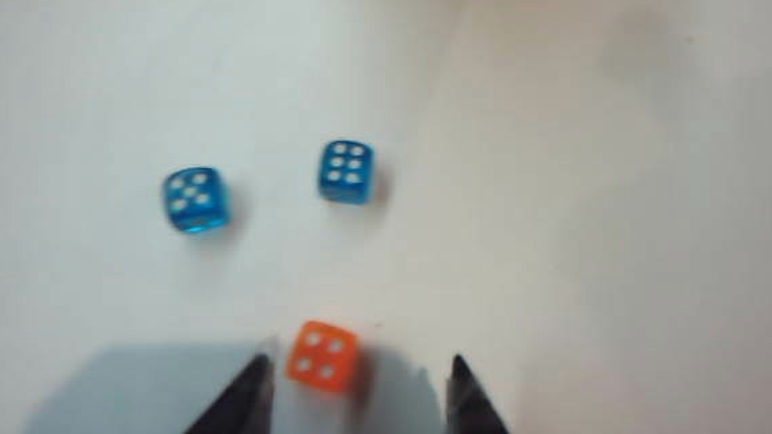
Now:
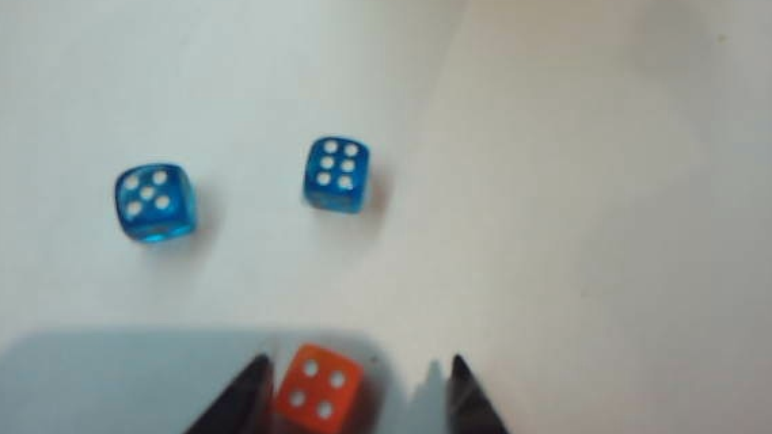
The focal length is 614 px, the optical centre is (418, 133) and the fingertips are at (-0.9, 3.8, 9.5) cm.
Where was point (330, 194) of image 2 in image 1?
[340, 188]
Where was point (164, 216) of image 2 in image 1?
[204, 210]
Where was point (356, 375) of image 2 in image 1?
[352, 342]
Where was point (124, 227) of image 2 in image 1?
[170, 220]
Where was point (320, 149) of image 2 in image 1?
[331, 151]
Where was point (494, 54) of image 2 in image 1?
[483, 66]
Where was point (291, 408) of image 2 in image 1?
[297, 373]
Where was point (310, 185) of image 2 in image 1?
[322, 181]
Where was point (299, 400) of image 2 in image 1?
[304, 366]
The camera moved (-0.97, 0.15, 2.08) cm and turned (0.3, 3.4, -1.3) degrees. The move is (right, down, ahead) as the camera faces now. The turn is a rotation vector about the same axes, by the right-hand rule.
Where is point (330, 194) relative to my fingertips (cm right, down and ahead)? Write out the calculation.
Same point in image 1: (340, 188)
Lens distortion: small
Without the rotation = (340, 188) rotated by (-0.3, -3.4, 1.3) degrees = (301, 190)
Shift in x = 301 - 330 = -29 px
Pixels from centre = 301 - 418 = -117 px
Depth = (focal length * move right - pixels from centre * move ahead) / shift = (614 * (-0.97) - (-117) * 2.08) / (-29) = (-595.58 - (-243.36)) / (-29) = -352.22 / (-29) = 12.1 cm
Right of the camera = (x - centre x) * depth / focal length = (330 - 418) * 12.1 / 614 = -1.7 cm
Down from the camera = (y - centre y) * depth / focal length = (194 - 133) * 12.1 / 614 = 1.2 cm
From the fingertips = (right, down, depth) - fingertips = (-1.7, 1.2, 12.1) - (-0.9, 3.8, 9.5) = (-0.8, -2.6, 2.6) cm
Would the fingertips close on that exact spot? no
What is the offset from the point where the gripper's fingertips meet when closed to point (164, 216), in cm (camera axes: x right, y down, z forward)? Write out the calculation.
Same point in image 1: (204, 210)
Lens distortion: small
Without the rotation = (204, 210) rotated by (-0.3, -3.4, 1.3) degrees = (160, 210)
Shift in y = 210 - 216 = -6 px, too small to triangulate
Estimated depth ≈ 11.2 cm
Right of the camera = (x - centre x) * depth / focal length = (164 - 418) * 11.2 / 614 = -4.6 cm
Down from the camera = (y - centre y) * depth / focal length = (216 - 133) * 11.2 / 614 = 1.5 cm
From the fingertips = (right, down, depth) - fingertips = (-4.6, 1.5, 11.2) - (-0.9, 3.8, 9.5) = (-3.7, -2.3, 1.7) cm
Would the fingertips close on that exact spot? no
